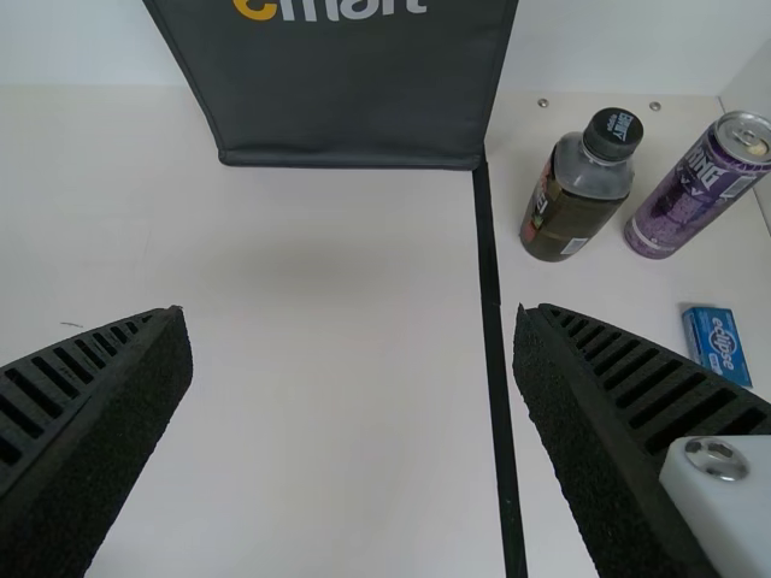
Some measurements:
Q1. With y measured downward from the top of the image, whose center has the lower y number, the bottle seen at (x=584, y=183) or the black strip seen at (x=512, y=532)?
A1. The bottle

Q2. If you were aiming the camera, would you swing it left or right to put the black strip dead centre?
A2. Right

